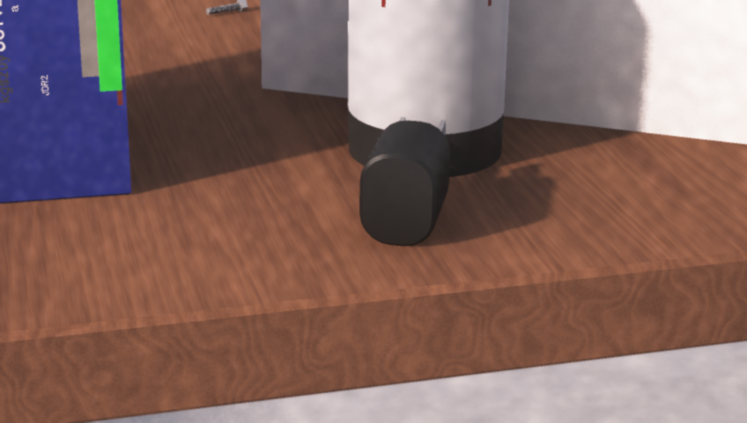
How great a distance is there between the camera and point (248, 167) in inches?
20.29

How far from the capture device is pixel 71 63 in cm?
47.3

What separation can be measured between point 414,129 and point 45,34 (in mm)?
112

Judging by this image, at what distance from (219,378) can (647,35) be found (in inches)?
7.86

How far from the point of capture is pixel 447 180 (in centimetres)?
47.5

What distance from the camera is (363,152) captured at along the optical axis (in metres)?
0.517

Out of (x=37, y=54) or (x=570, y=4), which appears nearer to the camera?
(x=37, y=54)

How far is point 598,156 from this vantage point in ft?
1.733

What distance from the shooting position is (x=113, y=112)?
1.580 ft

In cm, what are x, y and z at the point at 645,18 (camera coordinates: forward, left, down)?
(53.4, -9.1, -6.5)

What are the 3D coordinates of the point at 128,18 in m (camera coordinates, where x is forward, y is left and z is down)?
(0.664, 0.102, -0.080)

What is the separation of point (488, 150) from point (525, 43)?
0.054m

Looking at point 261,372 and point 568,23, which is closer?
point 261,372

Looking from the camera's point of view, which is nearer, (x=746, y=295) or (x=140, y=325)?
(x=140, y=325)

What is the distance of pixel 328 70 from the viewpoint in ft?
1.889

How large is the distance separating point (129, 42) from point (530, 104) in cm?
17.4

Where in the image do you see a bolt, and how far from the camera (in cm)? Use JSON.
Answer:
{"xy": [238, 6], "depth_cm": 67.3}

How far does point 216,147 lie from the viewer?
53.1 centimetres
